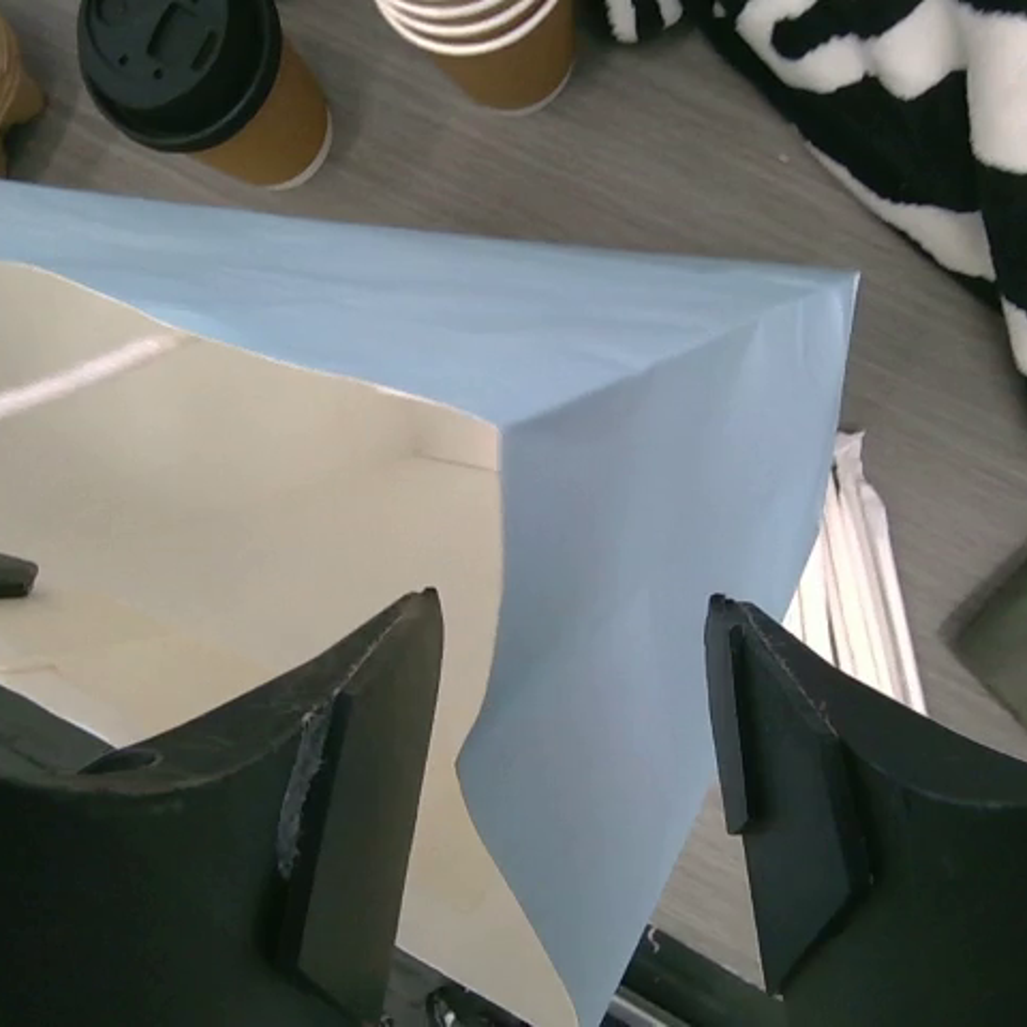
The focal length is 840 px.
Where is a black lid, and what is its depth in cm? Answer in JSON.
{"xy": [176, 73], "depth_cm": 33.9}
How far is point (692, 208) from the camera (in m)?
0.42
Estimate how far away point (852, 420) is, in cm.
40.9
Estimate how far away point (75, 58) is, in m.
0.46
